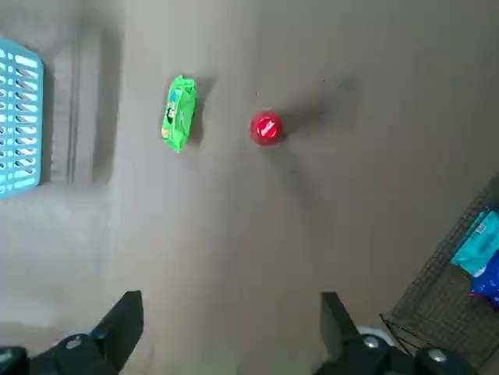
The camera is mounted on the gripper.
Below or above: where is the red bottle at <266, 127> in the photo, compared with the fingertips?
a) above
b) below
a)
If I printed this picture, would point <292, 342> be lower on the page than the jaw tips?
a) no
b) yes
b)
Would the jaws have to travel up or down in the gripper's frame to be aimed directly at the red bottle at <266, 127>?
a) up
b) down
a)
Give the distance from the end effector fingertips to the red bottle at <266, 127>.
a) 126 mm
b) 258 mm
b)
